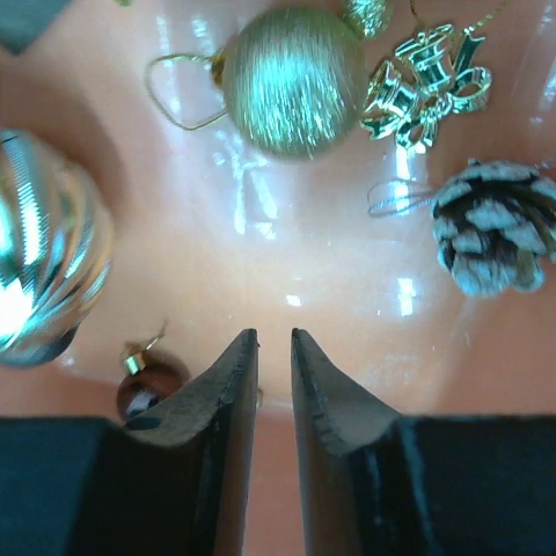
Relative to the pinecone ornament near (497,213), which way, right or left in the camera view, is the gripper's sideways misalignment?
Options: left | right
left
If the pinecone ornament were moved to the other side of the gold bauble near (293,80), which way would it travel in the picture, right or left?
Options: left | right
left
